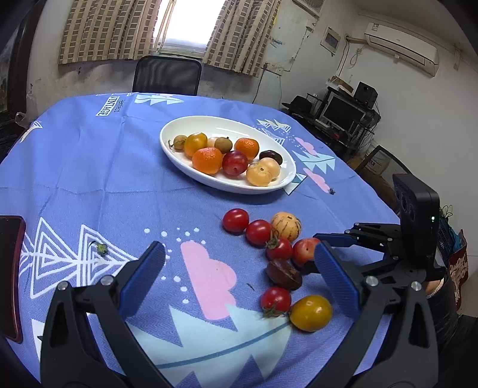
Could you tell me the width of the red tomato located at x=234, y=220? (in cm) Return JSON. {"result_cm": 3.1}
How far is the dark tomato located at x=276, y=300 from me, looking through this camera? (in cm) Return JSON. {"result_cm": 14.1}
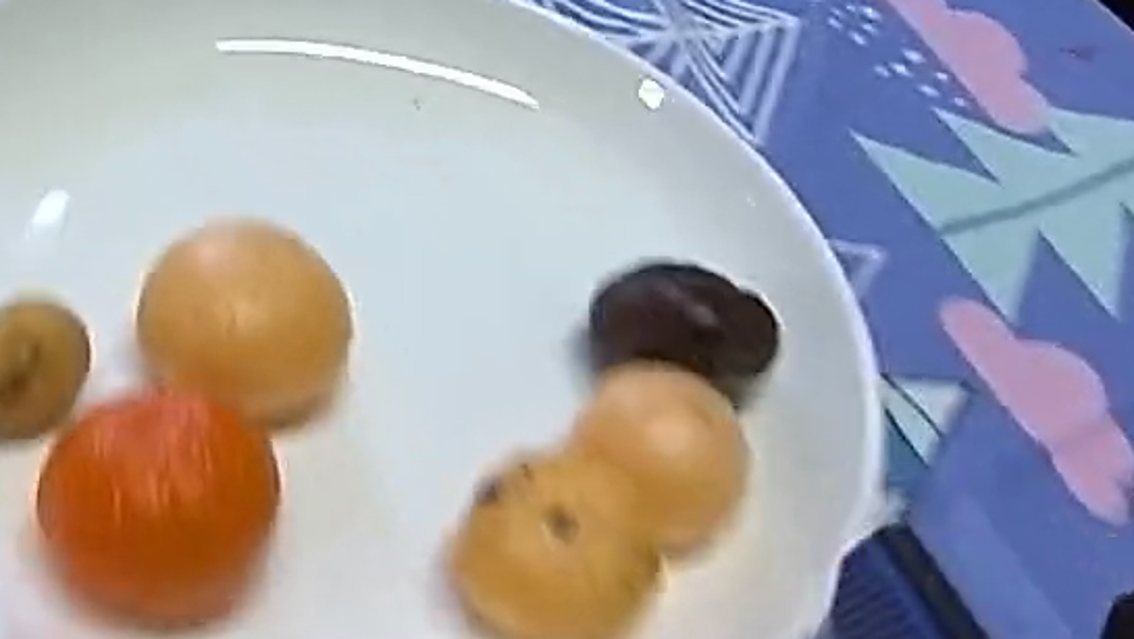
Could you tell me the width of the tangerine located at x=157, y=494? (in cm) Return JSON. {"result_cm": 4.3}
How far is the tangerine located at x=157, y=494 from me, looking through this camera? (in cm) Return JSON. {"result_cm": 21.9}
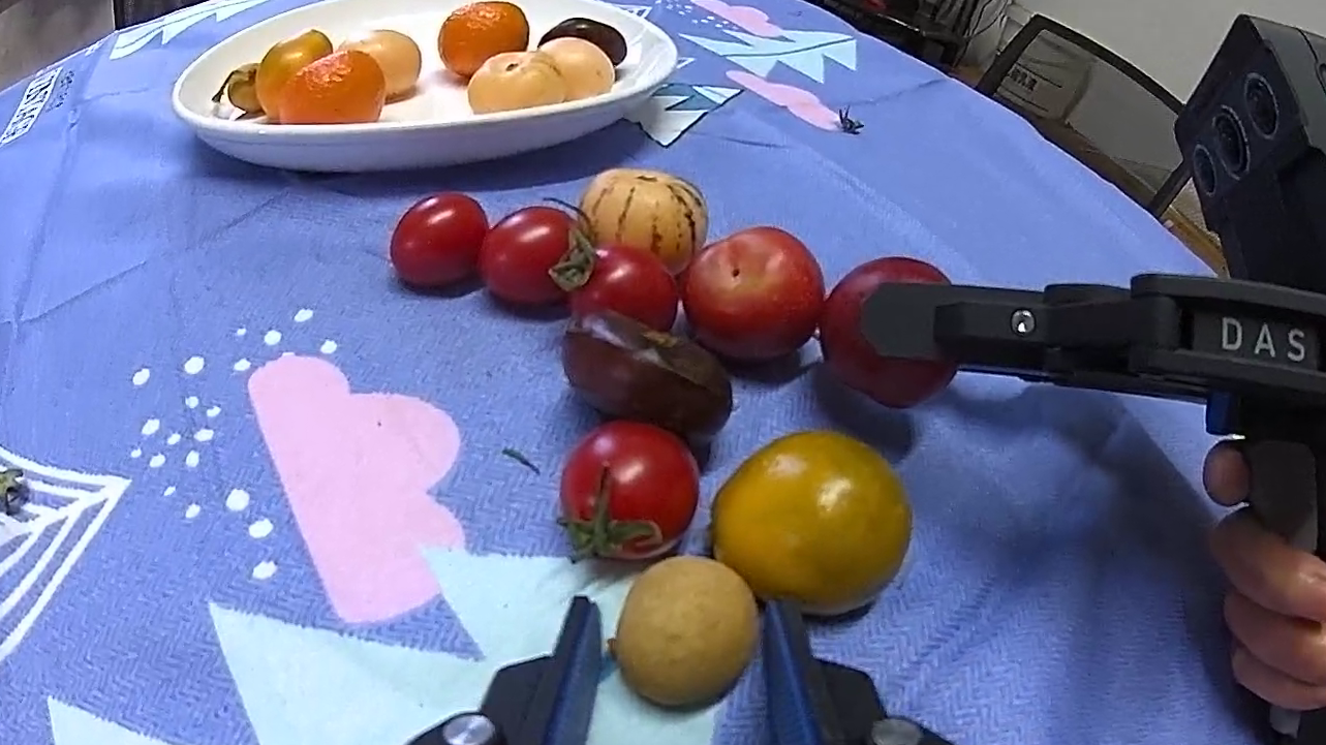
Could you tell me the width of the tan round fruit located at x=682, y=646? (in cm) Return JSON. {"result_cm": 2.6}
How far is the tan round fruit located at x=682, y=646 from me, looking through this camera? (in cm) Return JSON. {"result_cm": 10.9}
